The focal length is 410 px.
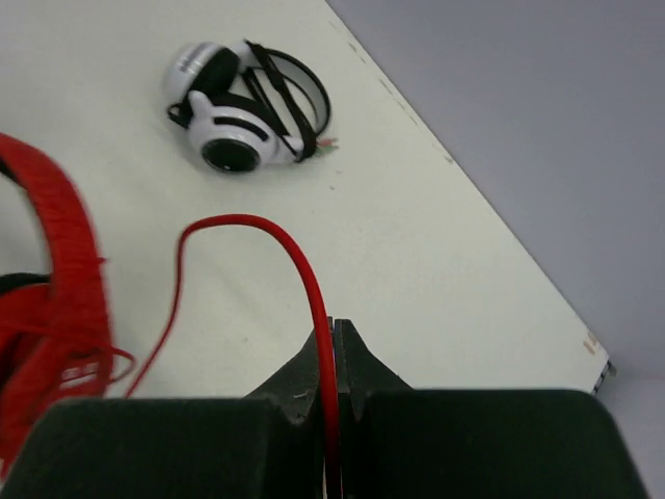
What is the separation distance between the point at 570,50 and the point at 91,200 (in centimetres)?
55.4

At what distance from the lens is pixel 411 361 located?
1.825 ft

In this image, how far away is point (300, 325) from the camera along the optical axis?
50.7 centimetres

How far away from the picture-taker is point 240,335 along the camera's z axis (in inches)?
18.76

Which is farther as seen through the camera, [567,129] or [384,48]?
[384,48]

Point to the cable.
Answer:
(273, 231)

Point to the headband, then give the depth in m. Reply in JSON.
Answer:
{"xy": [62, 230], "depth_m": 0.198}

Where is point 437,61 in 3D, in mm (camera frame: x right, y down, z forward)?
(140, -266, 567)

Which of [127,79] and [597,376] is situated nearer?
[127,79]

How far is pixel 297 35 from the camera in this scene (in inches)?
23.23

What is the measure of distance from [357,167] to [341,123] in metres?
0.07

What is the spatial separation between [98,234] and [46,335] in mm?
290

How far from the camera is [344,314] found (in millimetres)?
532

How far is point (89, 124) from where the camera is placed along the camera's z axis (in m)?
0.46

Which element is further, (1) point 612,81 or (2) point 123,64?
(2) point 123,64

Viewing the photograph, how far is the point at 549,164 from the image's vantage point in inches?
21.85

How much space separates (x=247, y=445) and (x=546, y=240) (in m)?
0.70

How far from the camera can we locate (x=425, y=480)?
3.0 cm

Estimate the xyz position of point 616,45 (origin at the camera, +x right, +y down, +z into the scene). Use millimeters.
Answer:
(288, -214, 417)
